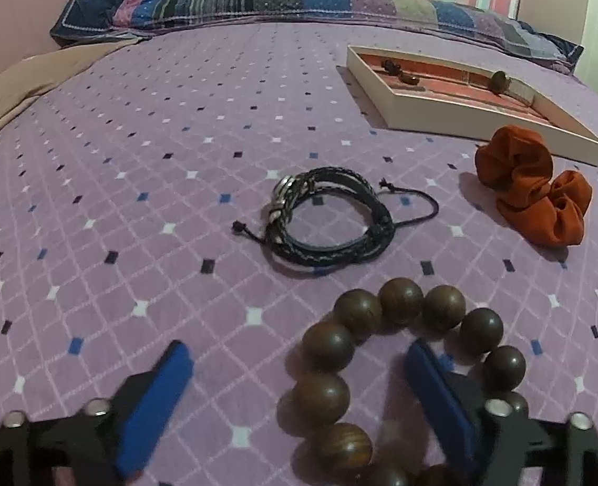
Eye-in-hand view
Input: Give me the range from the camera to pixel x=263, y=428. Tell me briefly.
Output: Estimated at 9.9cm.
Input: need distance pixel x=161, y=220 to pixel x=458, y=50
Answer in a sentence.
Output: My estimate is 93.6cm.
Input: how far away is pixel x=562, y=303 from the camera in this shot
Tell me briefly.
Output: Roughly 13.6cm from the viewpoint.
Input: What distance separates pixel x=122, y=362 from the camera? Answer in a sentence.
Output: I'd say 11.1cm.
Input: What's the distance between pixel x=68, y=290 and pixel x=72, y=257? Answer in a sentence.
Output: I get 2.4cm.
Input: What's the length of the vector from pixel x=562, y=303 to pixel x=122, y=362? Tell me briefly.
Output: About 22.2cm.
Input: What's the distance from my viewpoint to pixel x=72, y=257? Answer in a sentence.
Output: It's about 14.7cm away.
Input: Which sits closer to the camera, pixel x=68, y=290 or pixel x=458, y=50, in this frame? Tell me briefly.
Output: Going with pixel x=68, y=290.
